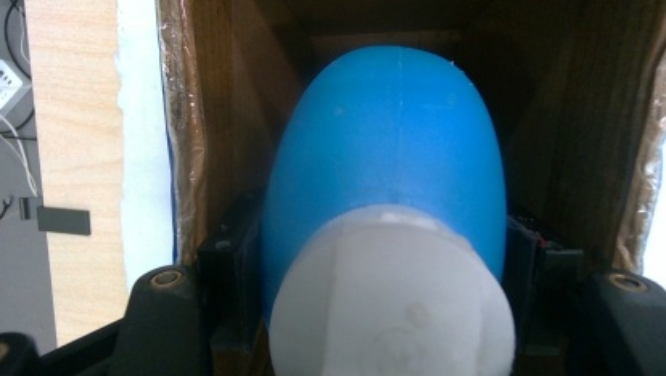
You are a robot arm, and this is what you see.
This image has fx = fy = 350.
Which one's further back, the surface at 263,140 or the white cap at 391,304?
surface at 263,140
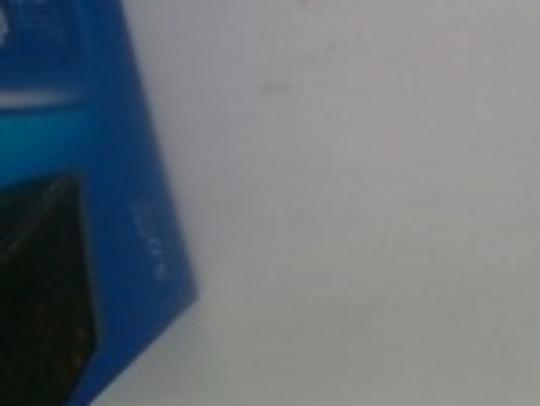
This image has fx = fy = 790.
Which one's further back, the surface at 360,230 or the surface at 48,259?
surface at 360,230
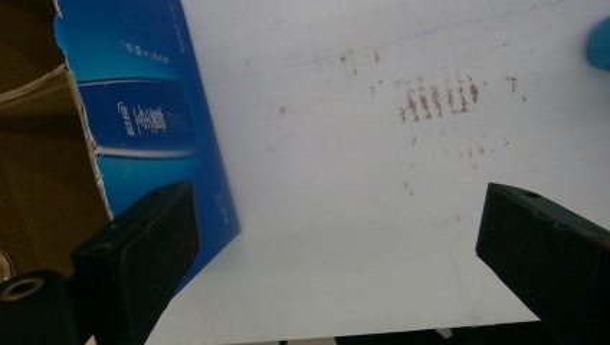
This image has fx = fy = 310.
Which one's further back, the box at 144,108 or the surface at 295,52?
surface at 295,52
